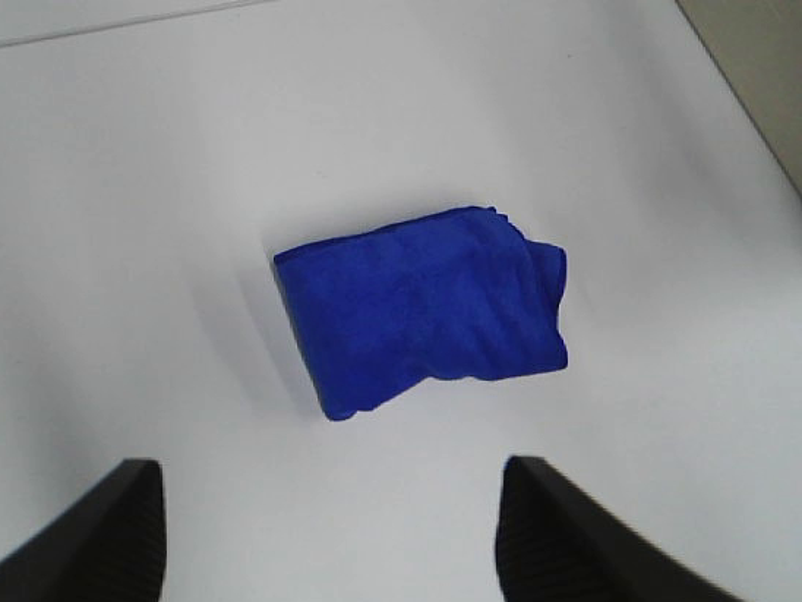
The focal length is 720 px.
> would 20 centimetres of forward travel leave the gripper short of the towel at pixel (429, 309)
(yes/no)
yes
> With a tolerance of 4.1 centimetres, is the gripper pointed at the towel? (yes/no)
no
